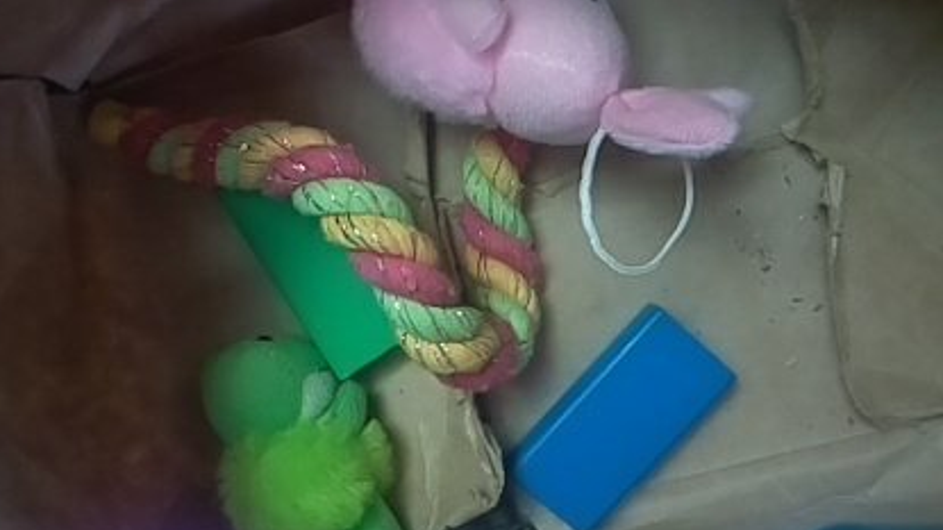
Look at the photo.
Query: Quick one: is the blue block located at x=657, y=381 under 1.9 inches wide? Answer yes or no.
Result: yes
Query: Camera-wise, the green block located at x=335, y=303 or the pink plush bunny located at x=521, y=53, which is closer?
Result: pink plush bunny
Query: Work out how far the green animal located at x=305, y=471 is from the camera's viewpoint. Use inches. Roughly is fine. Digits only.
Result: 8
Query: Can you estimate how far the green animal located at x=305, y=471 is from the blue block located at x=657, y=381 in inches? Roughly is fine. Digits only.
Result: 4
